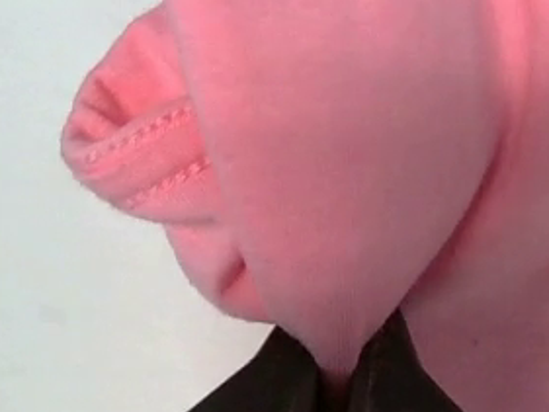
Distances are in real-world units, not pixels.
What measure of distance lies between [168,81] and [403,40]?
0.113ft

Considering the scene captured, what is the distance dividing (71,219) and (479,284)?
16.0cm

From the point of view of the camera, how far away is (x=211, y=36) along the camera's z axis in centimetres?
10.8

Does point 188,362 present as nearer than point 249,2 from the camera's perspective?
No

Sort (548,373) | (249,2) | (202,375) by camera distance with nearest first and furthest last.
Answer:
1. (249,2)
2. (548,373)
3. (202,375)

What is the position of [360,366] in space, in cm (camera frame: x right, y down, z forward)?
(1.2, 2.2, 10.6)

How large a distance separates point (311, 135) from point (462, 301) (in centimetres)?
4.9

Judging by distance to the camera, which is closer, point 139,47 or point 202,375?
point 139,47

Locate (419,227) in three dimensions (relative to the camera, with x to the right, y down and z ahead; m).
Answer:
(0.023, 0.003, 0.118)

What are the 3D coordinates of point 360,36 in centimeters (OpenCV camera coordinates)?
(1.3, -2.5, 11.1)

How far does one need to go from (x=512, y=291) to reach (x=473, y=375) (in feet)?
0.065

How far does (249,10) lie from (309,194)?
0.088 feet

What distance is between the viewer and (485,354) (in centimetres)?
14.7

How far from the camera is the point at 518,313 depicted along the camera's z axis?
144 mm

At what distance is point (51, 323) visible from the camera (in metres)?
0.269

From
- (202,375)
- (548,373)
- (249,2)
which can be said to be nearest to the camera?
(249,2)

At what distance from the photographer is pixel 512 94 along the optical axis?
122 mm

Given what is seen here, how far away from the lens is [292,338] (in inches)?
4.66

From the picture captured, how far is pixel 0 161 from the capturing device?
266 mm

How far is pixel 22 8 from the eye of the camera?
0.831ft

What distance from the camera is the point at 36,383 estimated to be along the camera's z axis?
0.276 m

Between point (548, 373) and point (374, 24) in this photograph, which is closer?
point (374, 24)
